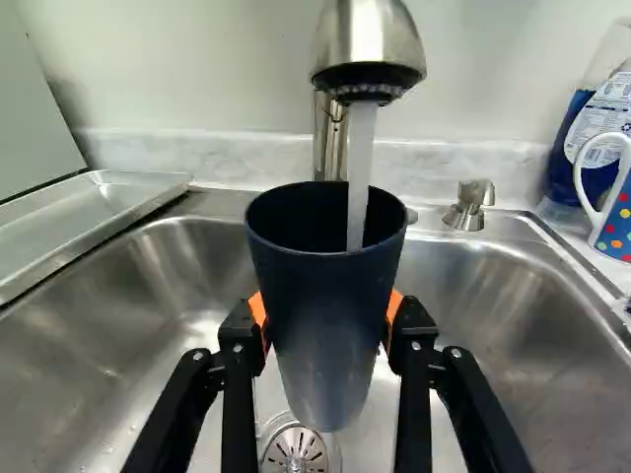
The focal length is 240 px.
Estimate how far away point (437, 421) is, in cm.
31.5
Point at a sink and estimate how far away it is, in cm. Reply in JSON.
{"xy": [89, 345], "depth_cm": 27.9}
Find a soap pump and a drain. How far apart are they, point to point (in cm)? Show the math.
Soap pump: at (465, 207), depth ≈ 31.9 cm
Drain: at (296, 451), depth ≈ 30.2 cm
Gap in the image plane ≈ 39.2 cm
Depth gap = 31.9 - 30.2 = 1.7 cm
Total distance = √(gap in the image plane² + depth gap²) = √(39.2² + 1.7²) = 39.2 cm
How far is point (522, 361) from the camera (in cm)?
27.9
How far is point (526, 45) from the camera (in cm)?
30.0
